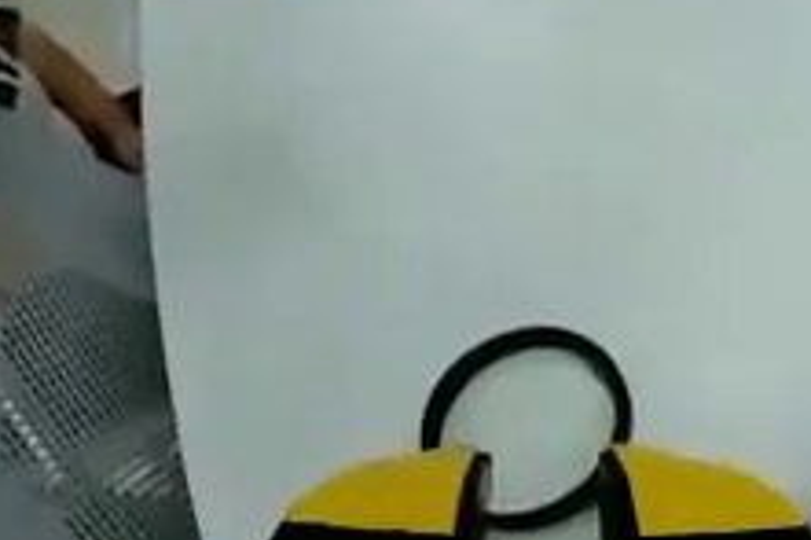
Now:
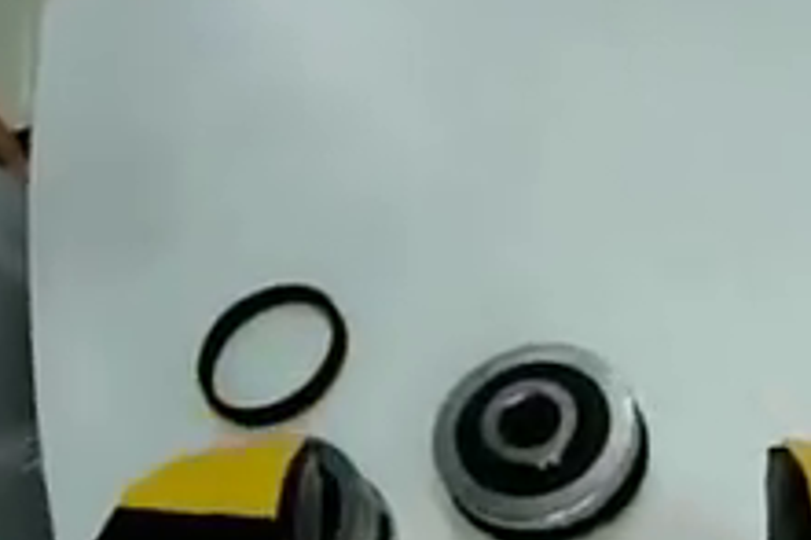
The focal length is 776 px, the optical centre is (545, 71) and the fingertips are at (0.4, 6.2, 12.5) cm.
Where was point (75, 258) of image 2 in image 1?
[209, 276]
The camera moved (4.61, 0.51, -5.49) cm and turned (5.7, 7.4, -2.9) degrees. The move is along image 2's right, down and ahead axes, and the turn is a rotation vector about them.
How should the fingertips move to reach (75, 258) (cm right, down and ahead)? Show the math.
Same point in image 1: (209, 276)
Lens distortion: too large to triangulate
Estimated depth ~ 24.2 cm
Right of the camera ~ -17.3 cm
Down from the camera ~ 6.9 cm
From the fingertips = (right, down, depth) - fingertips = (-17.3, 6.9, 24.2) - (0.4, 6.2, 12.5) = (-17.7, 0.7, 11.7) cm
Would the fingertips close on that exact spot? no
